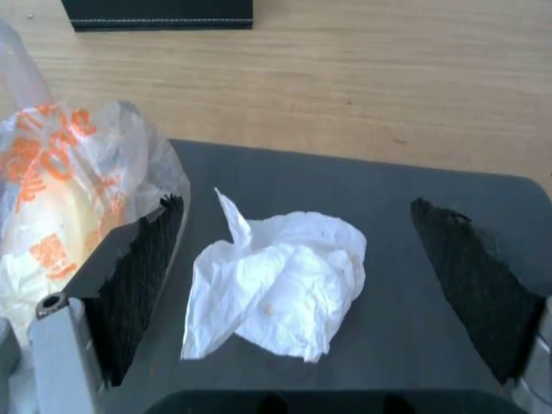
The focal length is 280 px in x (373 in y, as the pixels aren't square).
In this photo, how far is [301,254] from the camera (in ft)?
0.439

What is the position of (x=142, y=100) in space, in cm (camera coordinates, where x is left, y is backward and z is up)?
(12.6, -26.4, 7.6)

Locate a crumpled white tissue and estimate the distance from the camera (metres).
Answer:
(282,281), 0.138 metres

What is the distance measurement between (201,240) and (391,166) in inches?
6.28

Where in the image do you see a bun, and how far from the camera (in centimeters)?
[63,189], 12.2 centimeters

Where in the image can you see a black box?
[158,14]

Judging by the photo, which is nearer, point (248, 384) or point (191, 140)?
point (248, 384)

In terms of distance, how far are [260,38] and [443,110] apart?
0.660 feet

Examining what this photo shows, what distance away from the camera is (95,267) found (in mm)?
80

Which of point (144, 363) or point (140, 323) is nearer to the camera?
point (140, 323)

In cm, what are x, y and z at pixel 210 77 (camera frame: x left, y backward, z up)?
(6.7, -28.3, 9.8)

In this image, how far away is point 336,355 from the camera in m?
0.165

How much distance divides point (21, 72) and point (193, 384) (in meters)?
0.133

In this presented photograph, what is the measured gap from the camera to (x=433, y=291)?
0.605 feet

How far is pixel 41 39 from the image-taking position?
307 millimetres

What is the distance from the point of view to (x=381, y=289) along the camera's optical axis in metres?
0.184

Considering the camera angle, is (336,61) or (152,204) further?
(336,61)

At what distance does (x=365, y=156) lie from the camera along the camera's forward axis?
24.2cm

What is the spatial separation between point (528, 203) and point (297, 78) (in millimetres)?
216

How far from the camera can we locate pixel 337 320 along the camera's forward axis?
146 mm
